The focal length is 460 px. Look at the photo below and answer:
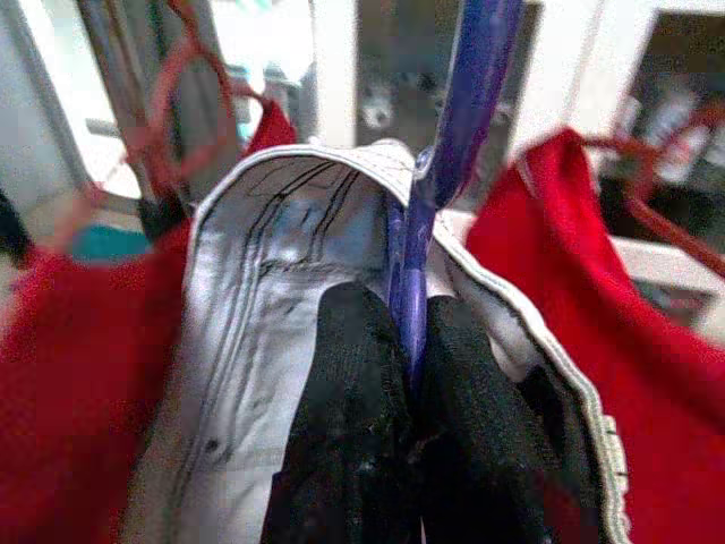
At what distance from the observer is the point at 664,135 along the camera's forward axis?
2.173 ft

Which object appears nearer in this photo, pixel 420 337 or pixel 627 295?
pixel 420 337

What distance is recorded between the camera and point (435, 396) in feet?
0.222

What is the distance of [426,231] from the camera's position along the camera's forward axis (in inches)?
3.13

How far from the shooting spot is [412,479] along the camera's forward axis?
61 millimetres

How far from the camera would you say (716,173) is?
0.693 metres

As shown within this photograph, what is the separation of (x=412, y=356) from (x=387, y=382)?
0.54 inches

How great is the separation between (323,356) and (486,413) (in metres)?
0.025

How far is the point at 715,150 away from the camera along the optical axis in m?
0.678

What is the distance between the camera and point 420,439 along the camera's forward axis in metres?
0.066

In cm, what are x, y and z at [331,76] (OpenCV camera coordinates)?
(-5.0, -30.1, 71.9)

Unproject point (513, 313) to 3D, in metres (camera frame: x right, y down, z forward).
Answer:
(0.031, 0.009, 0.093)

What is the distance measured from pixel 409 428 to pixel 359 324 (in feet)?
0.060

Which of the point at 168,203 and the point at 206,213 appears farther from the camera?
the point at 168,203

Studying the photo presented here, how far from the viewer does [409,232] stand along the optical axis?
3.18 inches

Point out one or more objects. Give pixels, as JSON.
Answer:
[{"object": "blue hanger", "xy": [463, 103]}]

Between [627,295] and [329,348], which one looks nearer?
[329,348]

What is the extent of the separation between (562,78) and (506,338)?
0.651 m
